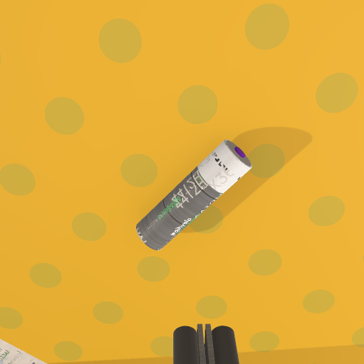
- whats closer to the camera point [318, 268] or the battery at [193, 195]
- the battery at [193, 195]
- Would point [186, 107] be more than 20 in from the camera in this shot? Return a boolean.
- false
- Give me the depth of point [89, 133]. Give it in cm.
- 20.8 cm
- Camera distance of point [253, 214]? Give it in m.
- 0.229 m
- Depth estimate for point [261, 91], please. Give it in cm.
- 19.8 cm
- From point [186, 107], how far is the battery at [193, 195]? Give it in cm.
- 4.1 cm
